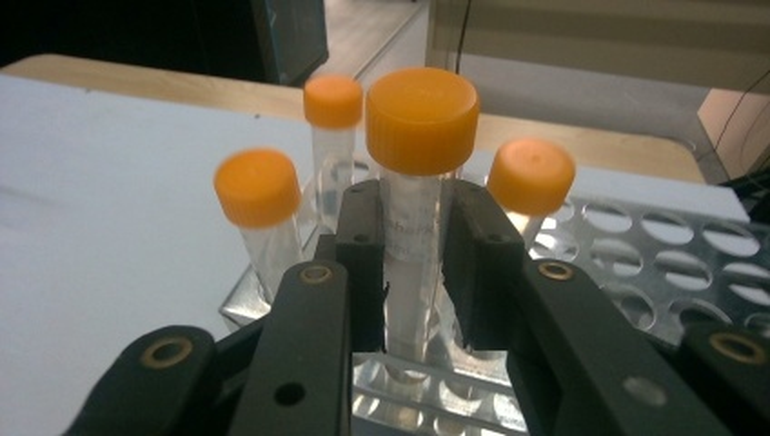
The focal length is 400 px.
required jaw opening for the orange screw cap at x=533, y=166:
2.0 cm
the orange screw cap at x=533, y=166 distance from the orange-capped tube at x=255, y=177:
7.2 cm
